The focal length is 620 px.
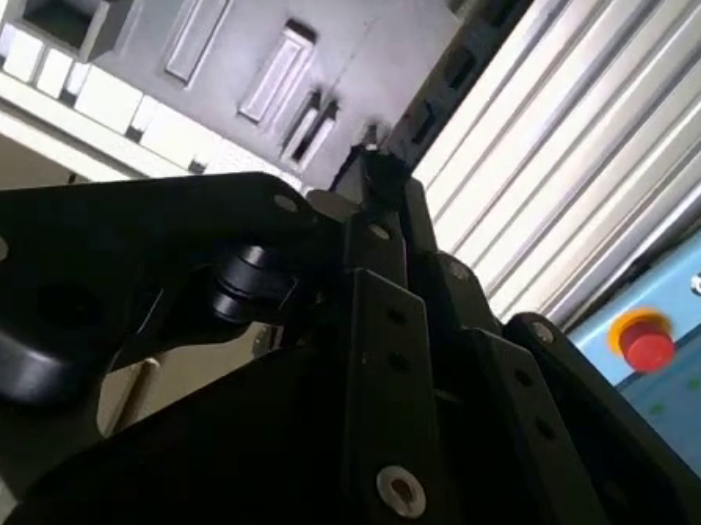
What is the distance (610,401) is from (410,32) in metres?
0.25

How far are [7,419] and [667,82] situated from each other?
35.5 centimetres

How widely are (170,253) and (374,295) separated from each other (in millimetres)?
30

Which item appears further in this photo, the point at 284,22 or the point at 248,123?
the point at 248,123

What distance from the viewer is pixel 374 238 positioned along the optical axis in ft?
0.38

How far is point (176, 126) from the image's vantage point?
0.35m

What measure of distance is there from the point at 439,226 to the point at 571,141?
0.298 feet

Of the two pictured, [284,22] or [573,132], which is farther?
[573,132]

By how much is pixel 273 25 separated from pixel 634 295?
257 millimetres

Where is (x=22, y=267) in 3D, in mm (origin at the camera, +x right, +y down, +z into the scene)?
(-38, 0, 72)

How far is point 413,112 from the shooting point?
16.0 centimetres

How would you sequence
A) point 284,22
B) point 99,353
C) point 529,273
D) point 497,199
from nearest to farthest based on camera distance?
1. point 99,353
2. point 284,22
3. point 497,199
4. point 529,273

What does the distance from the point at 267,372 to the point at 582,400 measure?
0.174 ft

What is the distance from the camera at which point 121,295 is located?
0.08 metres

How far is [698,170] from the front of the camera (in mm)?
355

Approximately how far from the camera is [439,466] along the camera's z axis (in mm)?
70

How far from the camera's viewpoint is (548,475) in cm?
7.3

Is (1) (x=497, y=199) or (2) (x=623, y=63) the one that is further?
(1) (x=497, y=199)

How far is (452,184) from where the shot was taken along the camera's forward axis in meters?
0.36

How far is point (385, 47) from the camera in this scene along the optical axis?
1.035 ft

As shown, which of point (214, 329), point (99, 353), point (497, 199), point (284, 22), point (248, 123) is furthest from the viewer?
point (497, 199)

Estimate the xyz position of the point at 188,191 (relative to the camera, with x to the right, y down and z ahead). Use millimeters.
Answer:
(-26, -11, 99)

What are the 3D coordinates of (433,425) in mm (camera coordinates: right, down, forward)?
(10, 20, 76)
